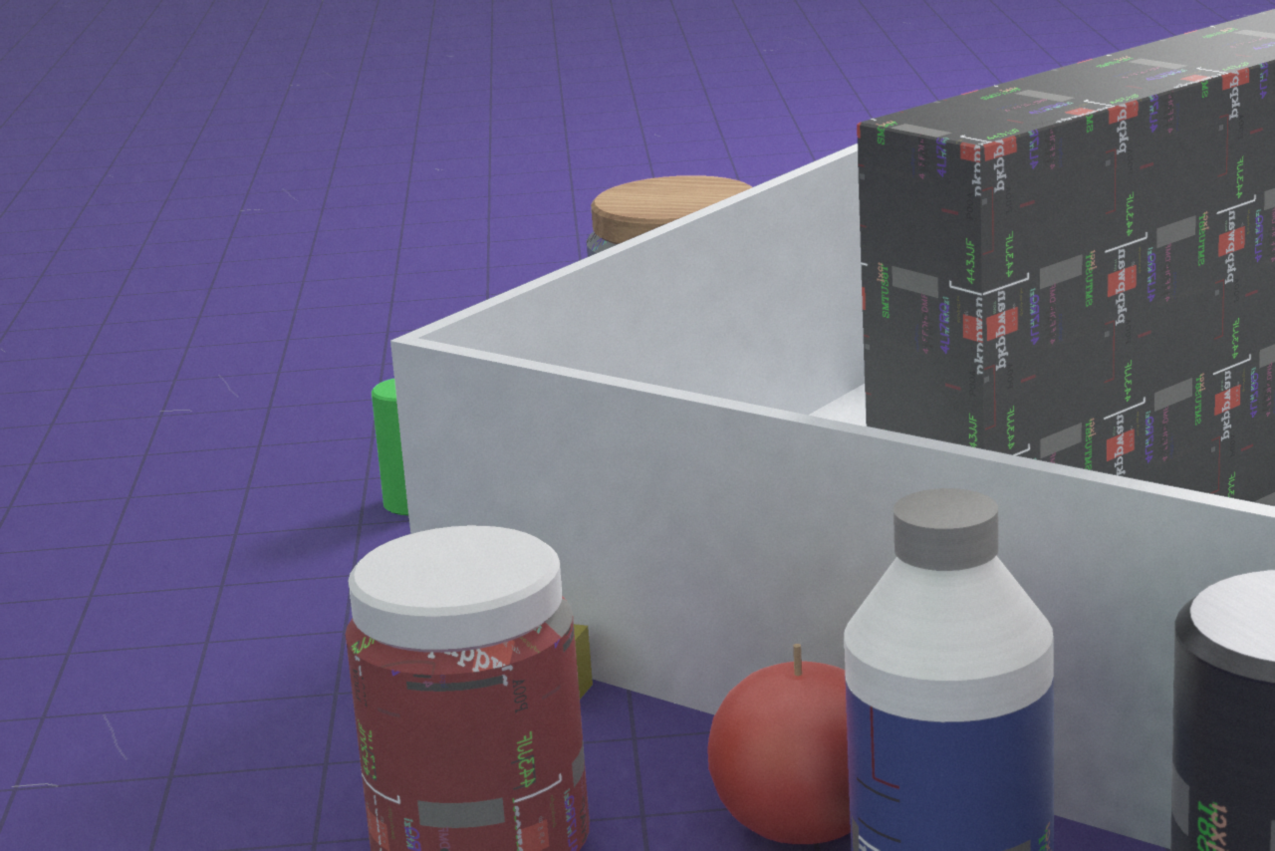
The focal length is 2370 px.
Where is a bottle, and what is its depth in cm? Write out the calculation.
Position in the image: (949, 692)
Endpoints: (846, 669), (1052, 669)
Size in pixels = 1052 - 846 = 206 px
Real size ≈ 5.9 cm
Depth = focal length · real size / size in pixels = 2370 · 5.9 / 206 = 67.9 cm
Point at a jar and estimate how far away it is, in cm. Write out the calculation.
Position in the image: (466, 695)
Endpoints: (353, 701), (578, 683)
Size in pixels = √((578 - 353)² + (701 - 683)²) = 226 px
Real size ≈ 7.0 cm
Depth = focal length · real size / size in pixels = 2370 · 7.0 / 226 = 73.4 cm
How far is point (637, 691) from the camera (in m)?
0.872
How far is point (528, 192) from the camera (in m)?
1.554
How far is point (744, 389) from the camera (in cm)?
107.7
